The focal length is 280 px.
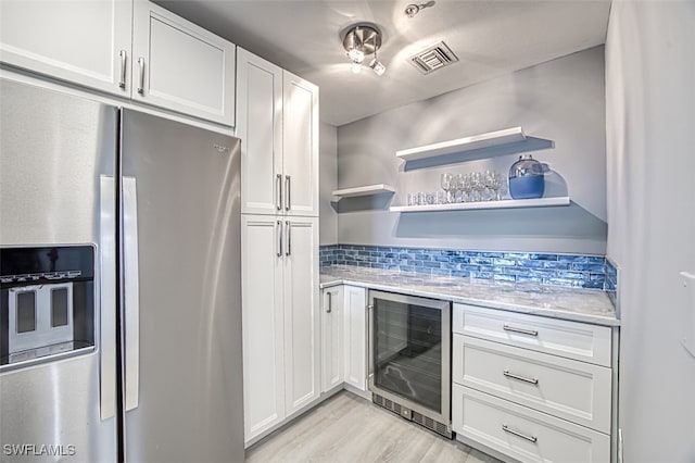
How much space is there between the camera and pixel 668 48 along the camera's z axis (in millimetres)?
606

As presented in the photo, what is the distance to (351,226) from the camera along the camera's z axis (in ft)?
10.2

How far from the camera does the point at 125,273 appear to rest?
3.69 feet

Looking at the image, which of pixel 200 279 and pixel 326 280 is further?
pixel 326 280

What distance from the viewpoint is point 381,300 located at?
2.09 meters

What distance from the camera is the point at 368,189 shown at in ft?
8.86

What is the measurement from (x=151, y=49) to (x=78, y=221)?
0.84m

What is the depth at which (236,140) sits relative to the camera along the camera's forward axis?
1529 mm

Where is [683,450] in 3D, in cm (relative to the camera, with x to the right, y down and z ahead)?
(61, 40, 52)

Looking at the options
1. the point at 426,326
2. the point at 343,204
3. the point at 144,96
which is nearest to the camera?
the point at 144,96

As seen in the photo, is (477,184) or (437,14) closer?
(437,14)

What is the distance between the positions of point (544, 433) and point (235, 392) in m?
1.60

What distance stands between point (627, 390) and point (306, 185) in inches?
74.8

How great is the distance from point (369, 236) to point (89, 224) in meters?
2.26

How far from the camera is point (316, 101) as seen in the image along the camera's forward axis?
6.90ft

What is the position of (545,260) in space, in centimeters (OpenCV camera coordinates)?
(137, 20, 198)

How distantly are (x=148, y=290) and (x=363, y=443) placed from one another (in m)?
1.53

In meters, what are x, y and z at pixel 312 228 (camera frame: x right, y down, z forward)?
(-0.26, -0.02, 2.07)

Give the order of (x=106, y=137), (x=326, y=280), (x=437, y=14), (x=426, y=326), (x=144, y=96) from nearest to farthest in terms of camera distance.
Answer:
1. (x=106, y=137)
2. (x=144, y=96)
3. (x=437, y=14)
4. (x=426, y=326)
5. (x=326, y=280)

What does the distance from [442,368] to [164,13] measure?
2.42 meters

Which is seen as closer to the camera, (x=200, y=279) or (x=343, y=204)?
(x=200, y=279)

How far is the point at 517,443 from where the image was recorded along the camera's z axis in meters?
1.52

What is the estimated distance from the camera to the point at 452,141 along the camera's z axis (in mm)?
2166
